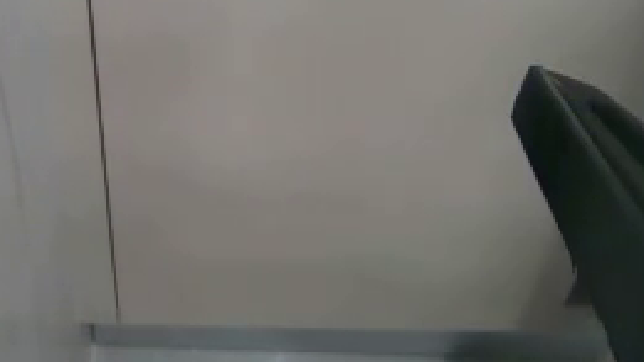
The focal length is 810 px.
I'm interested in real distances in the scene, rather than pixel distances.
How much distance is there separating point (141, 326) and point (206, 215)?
0.503 feet

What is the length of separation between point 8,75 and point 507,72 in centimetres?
34.3

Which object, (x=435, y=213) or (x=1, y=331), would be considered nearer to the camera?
(x=1, y=331)

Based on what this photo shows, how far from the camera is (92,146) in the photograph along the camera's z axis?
569mm

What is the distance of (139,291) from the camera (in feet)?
2.272

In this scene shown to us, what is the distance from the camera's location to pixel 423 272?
718mm

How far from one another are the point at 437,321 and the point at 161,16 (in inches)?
16.06

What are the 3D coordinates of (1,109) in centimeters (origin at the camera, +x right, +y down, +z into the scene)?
(-16.1, -3.6, 38.3)

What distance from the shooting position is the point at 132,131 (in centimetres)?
56.8

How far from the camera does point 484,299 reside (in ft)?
2.476

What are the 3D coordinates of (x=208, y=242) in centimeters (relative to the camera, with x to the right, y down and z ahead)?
(-9.5, 5.0, 66.1)

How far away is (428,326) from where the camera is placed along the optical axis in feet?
2.539

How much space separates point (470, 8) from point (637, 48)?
0.125 metres

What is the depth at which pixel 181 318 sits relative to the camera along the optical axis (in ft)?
2.376

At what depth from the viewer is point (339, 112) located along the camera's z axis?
0.584 metres

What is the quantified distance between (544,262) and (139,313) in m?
0.351

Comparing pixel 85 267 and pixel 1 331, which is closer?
pixel 1 331

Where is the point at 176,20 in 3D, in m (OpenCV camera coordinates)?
(-0.095, -0.105, 0.510)

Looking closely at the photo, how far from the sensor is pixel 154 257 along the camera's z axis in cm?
66.4

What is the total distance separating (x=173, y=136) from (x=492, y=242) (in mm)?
287
